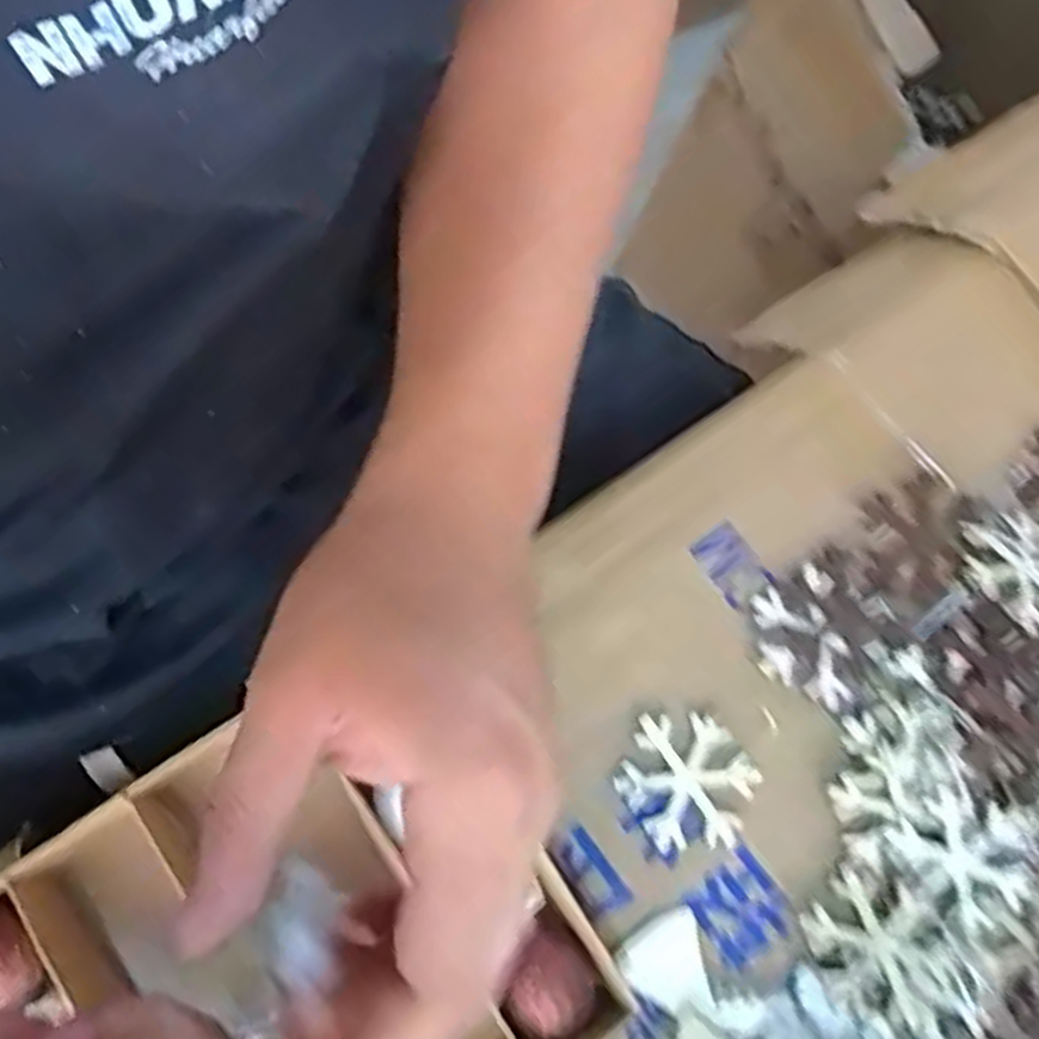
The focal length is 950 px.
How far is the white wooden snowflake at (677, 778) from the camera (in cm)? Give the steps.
Edges: (670, 709), (670, 867)
Real size ≈ 6.4 cm
Size in pixels = 867 − 709 = 158 px
Distance = focal length × real size ÷ size in pixels = 950 × 6.4 ÷ 158 = 38.5 cm
